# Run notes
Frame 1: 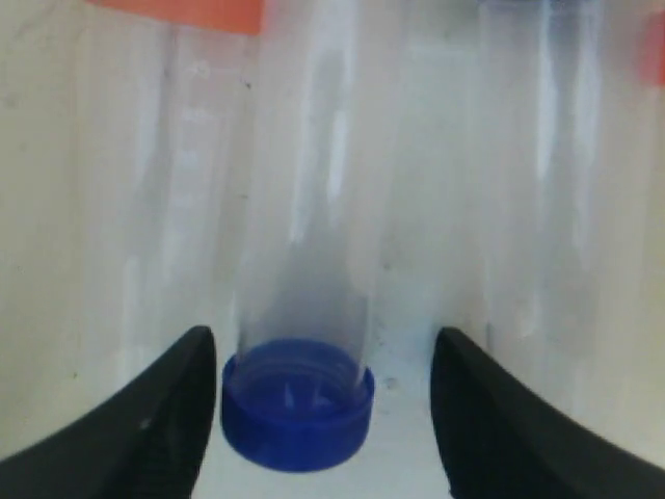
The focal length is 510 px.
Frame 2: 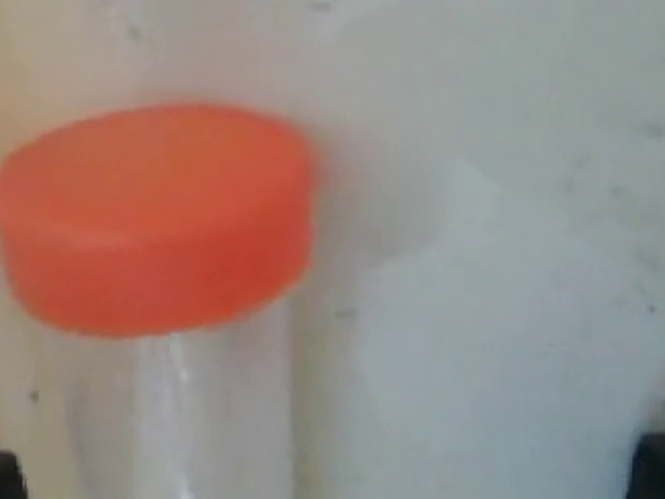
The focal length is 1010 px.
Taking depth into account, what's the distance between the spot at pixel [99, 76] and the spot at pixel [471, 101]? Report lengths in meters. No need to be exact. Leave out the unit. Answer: 0.04
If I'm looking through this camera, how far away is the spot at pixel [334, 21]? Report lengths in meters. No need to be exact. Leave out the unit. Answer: 0.10
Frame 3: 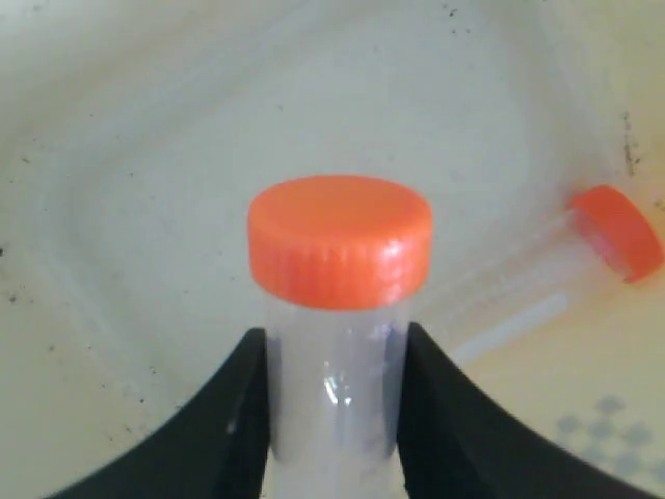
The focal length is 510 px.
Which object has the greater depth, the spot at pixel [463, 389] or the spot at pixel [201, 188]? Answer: spot at pixel [201, 188]
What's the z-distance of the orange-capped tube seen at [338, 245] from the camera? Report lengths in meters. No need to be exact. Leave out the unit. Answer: 0.09
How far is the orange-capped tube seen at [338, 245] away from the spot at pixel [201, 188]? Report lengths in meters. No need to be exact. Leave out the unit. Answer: 0.12
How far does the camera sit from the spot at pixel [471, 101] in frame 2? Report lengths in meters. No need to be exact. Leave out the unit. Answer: 0.10
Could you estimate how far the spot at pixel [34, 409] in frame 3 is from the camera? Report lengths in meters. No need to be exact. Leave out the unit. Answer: 0.22
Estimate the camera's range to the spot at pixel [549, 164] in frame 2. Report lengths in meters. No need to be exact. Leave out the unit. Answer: 0.10
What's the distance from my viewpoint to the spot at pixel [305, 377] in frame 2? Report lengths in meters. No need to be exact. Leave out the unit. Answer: 0.12
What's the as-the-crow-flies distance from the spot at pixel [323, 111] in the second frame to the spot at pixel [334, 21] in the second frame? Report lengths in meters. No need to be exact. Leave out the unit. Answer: 0.01
